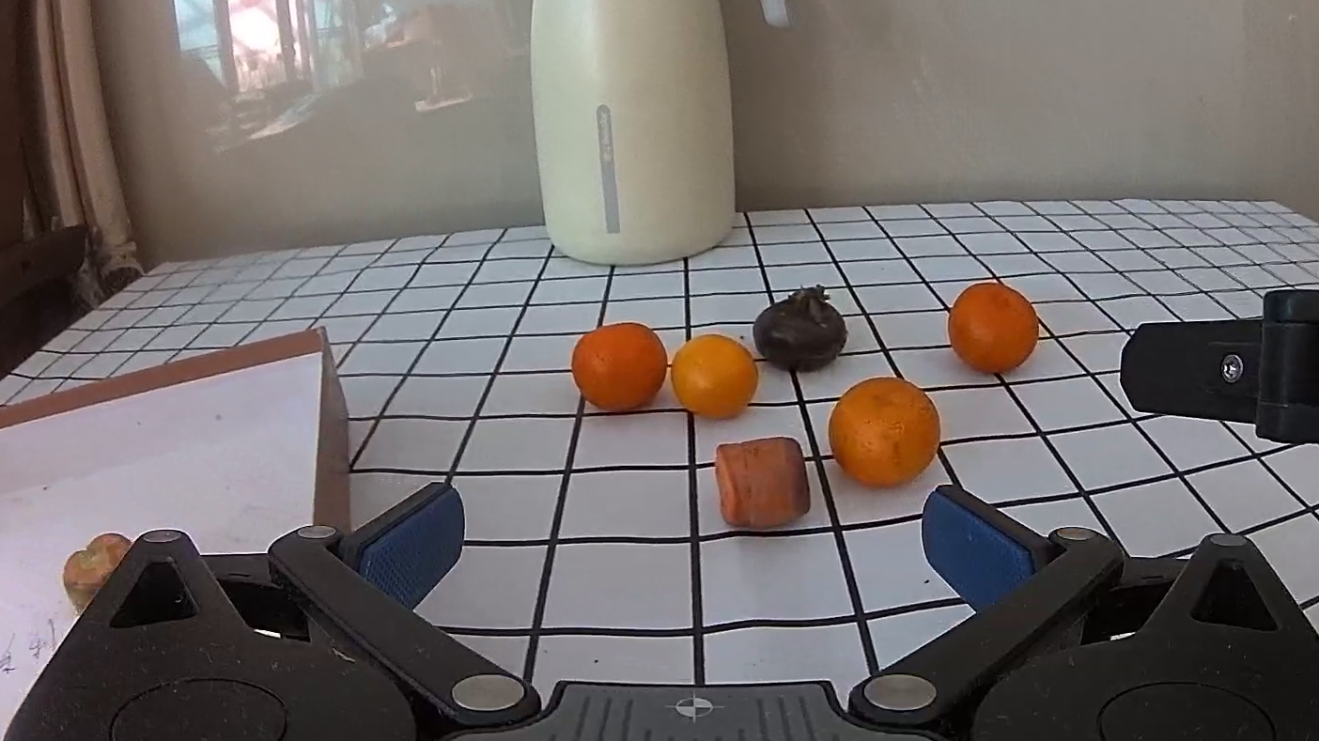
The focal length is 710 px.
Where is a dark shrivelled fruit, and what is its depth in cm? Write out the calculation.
Position in the image: (799, 334)
Edges: (779, 300), (821, 367)
Span in pixels = sqrt((821 - 779)^2 + (367 - 300)^2) = 79 px
Actual span: about 3.7 cm
Depth = focal length * actual span / span in pixels = 710 * 3.7 / 79 = 33.3 cm
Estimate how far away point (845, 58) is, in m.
0.534
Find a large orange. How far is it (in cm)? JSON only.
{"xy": [883, 431], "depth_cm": 23.0}
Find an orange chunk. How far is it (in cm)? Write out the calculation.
Position in the image: (761, 482)
Edges: (756, 440), (768, 530)
Span in pixels = sqrt((768 - 756)^2 + (530 - 440)^2) = 91 px
Actual span: about 2.9 cm
Depth = focal length * actual span / span in pixels = 710 * 2.9 / 91 = 22.6 cm
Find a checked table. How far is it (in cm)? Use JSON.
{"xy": [1117, 273], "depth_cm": 40.6}
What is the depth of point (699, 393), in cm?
28.0
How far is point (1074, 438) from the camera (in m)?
0.257
